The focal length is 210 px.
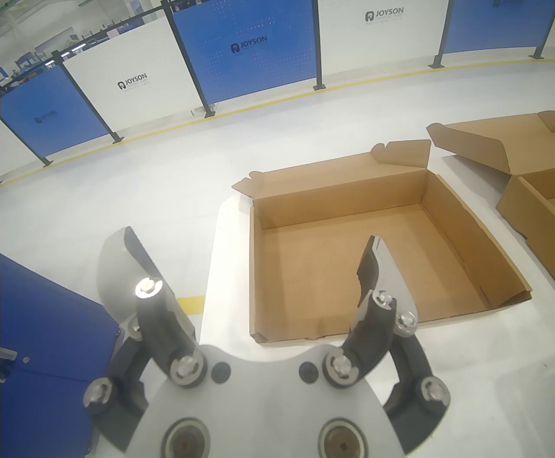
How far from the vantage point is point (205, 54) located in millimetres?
2320

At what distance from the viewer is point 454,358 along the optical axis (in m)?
0.23

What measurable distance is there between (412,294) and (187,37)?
3109mm

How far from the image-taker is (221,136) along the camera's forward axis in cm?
236.9

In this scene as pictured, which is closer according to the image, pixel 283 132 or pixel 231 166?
pixel 231 166

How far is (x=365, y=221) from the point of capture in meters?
0.38

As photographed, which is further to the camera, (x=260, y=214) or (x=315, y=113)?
(x=315, y=113)

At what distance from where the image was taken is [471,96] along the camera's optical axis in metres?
1.87

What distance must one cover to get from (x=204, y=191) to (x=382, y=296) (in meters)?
1.84

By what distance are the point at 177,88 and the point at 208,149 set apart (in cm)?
113.2

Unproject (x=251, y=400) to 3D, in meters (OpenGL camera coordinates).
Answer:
(-0.005, -0.045, -0.052)

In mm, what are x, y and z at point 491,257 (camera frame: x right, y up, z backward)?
(282, -37, -243)

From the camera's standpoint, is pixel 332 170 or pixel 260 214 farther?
pixel 332 170

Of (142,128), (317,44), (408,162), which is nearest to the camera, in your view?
(408,162)

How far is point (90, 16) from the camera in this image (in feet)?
6.66

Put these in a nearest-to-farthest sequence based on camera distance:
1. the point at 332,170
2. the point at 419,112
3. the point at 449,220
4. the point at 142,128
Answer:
the point at 449,220 → the point at 332,170 → the point at 419,112 → the point at 142,128

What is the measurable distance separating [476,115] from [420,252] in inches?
90.97

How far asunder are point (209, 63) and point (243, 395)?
3178 mm

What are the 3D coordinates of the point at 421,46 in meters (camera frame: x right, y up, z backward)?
(1.835, 2.190, -2.267)

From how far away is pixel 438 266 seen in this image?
298 millimetres

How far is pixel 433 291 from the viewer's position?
0.917 ft

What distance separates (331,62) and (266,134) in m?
1.34

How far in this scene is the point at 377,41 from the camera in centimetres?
226.3
